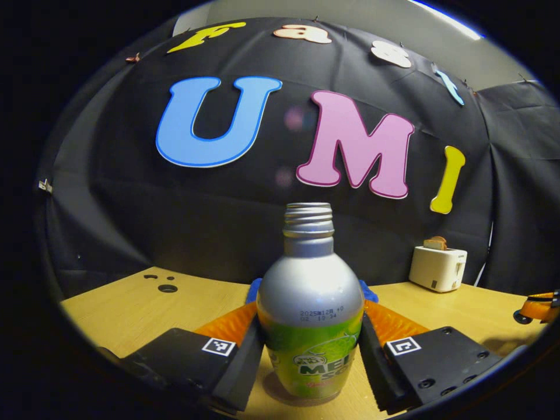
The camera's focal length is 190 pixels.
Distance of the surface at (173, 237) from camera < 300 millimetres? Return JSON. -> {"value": false}
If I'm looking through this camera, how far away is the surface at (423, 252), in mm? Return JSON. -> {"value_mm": 466}
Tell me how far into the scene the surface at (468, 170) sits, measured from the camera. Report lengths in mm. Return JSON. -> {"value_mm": 467}
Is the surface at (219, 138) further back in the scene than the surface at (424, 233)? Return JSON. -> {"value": false}
